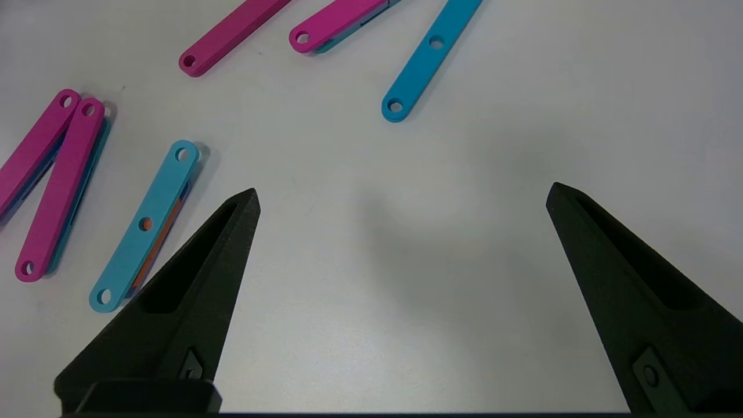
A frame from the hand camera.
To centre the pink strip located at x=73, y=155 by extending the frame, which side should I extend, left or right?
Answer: Left
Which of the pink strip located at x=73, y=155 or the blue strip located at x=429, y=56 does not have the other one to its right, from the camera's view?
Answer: The blue strip
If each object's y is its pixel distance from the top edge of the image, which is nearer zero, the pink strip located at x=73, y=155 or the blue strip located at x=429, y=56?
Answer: The blue strip
